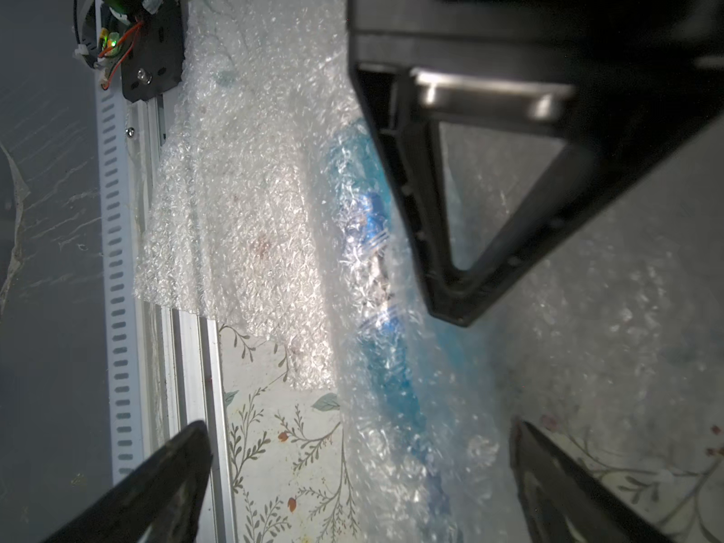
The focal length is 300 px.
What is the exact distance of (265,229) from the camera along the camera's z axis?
0.25 meters

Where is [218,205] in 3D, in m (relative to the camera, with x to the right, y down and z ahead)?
(-0.123, -0.053, 0.263)

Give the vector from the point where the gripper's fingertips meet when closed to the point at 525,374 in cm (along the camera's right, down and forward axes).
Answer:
(9.6, 0.8, 8.7)

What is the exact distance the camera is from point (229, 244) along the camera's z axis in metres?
0.26

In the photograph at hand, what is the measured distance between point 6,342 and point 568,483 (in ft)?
1.72

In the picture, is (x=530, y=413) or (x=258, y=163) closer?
(x=530, y=413)

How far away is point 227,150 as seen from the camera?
0.861ft

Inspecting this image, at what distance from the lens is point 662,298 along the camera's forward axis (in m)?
0.16

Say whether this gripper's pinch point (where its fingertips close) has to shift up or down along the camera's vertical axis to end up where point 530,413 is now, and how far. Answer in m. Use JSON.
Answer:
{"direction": "down", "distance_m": 0.029}

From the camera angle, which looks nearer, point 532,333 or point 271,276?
point 532,333

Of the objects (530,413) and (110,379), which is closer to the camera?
(530,413)

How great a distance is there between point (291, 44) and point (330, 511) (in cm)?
33.4

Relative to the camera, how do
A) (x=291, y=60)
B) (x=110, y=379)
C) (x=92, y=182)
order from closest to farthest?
(x=291, y=60), (x=110, y=379), (x=92, y=182)

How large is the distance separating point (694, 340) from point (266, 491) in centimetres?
28.5

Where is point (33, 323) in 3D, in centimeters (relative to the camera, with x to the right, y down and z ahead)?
(-35.4, 5.2, 33.0)

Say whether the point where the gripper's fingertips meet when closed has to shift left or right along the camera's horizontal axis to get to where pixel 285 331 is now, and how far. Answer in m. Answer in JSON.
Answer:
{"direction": "left", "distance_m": 0.060}

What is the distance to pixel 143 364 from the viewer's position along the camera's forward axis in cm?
27.8

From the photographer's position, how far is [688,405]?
0.16 meters

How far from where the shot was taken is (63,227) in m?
0.32

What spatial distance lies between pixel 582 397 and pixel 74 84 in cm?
53.6

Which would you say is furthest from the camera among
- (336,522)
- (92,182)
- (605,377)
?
(92,182)

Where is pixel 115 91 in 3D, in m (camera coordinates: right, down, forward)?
(-0.254, -0.173, 0.311)

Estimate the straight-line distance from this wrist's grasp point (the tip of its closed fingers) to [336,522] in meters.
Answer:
0.17

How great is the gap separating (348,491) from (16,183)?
1.580 feet

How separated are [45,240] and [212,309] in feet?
0.78

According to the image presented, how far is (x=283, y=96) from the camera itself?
0.809ft

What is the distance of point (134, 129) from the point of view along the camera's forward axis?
0.30m
